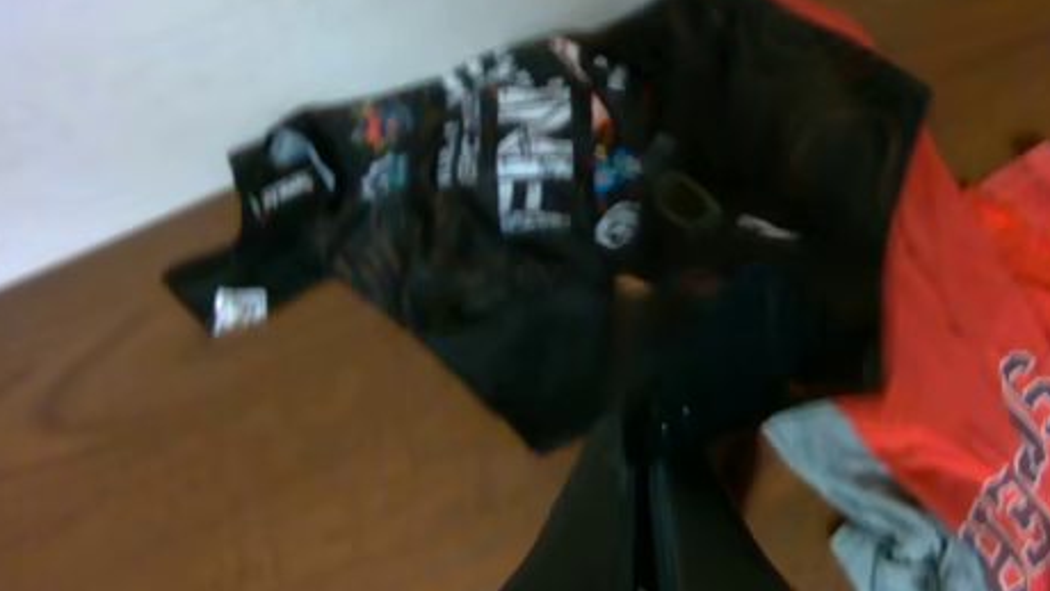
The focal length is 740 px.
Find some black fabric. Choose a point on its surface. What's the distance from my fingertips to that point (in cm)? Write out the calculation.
Where the fingertips would meet: at (635, 469), depth ≈ 9.5 cm
Black fabric: at (443, 208), depth ≈ 51.2 cm
Ahead = object depth - fingertip depth = 51.2 - 9.5 = 41.7 cm
Right of the fingertips ≈ -13.3 cm
Down from the fingertips ≈ -2.7 cm
Straight-line distance = sqrt(ahead^2 + right^2 + down^2) = sqrt(41.7^2 + (-13.3)^2 + (-2.7)^2) = 43.9 cm
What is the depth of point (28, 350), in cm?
51.5
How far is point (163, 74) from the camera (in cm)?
43.0
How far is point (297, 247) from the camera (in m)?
0.513
